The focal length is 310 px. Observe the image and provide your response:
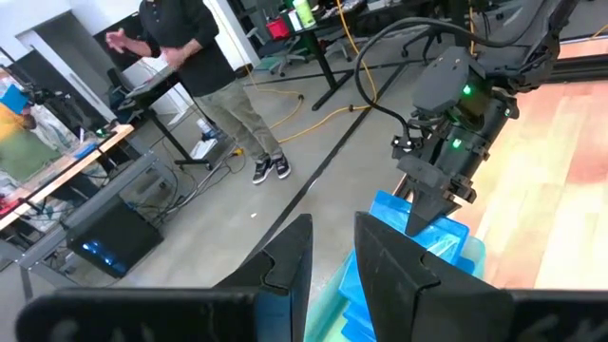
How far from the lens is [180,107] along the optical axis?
14.745 ft

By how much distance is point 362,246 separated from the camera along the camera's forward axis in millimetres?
97

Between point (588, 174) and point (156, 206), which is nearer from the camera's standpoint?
point (588, 174)

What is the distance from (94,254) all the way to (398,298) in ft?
9.655

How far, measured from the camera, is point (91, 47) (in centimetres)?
428.6

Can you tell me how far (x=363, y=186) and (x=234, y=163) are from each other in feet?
5.234

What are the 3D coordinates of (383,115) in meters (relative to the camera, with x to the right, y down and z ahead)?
(0.651, -0.498, 2.610)

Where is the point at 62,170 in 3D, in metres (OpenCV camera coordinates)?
(-1.755, -0.026, 2.182)

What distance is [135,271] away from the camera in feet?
8.170

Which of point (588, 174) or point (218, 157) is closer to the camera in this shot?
point (588, 174)

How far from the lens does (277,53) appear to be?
516.7cm

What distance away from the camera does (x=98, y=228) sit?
2.407 meters

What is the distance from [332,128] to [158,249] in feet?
6.054

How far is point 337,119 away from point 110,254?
2.257m

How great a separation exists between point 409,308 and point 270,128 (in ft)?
11.274

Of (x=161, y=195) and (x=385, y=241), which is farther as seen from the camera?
(x=161, y=195)

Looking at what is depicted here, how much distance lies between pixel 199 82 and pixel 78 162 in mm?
1064

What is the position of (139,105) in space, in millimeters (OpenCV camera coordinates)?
(-1615, -657, 2943)

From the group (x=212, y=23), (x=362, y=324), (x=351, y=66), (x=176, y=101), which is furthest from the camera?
(x=176, y=101)

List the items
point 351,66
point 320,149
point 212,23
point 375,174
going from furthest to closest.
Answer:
point 351,66 → point 320,149 → point 375,174 → point 212,23

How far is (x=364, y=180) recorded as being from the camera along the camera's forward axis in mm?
2087

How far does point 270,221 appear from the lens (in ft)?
7.256

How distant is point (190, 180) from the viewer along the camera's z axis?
10.726 feet
